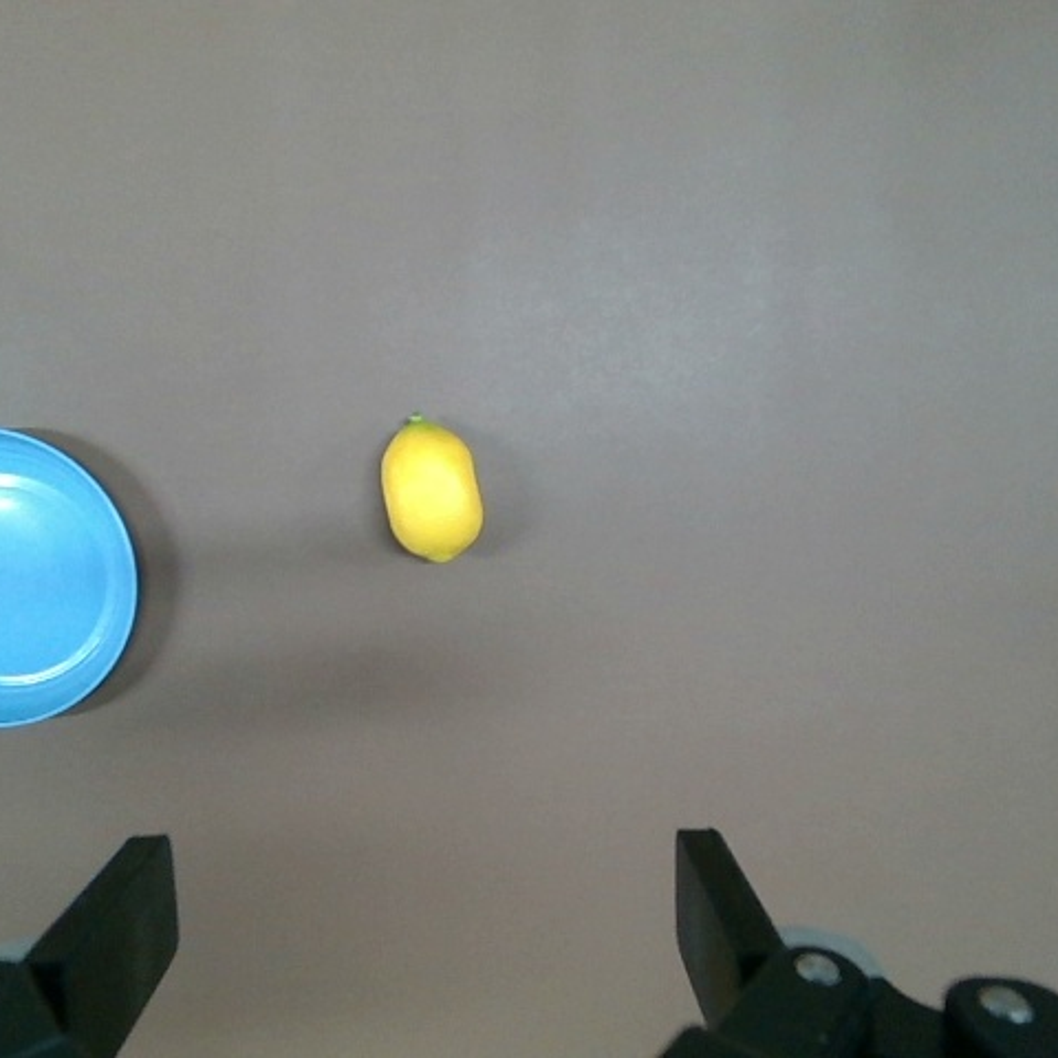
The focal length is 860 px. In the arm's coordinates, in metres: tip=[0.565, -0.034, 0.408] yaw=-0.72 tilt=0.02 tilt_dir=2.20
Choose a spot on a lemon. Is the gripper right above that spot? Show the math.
Lemon: at (426, 463)
Where the gripper would land: (474, 553)
Error right in the picture ≈ -0.026 m
Error up in the picture ≈ 0.062 m
Picture right, in the arm's axes = (cos(yaw), sin(yaw)) = (cos(-0.72), sin(-0.72)) = (0.752, -0.659)
Picture up, in the arm's axes = (-sin(yaw), cos(yaw)) = (0.659, 0.752)
Move = error right × picture right + error up × picture up = -0.026 × (0.752, -0.659) + 0.062 × (0.659, 0.752) = (0.021, 0.064) m
Target = tip + move = (0.565, -0.034) + (0.021, 0.064) = (0.586, 0.030) m
Distance to move = √(0.021² + 0.064²) = 0.067 m
Lined up (within 0.02 m)? 0.067 ≥ 0.02, so no
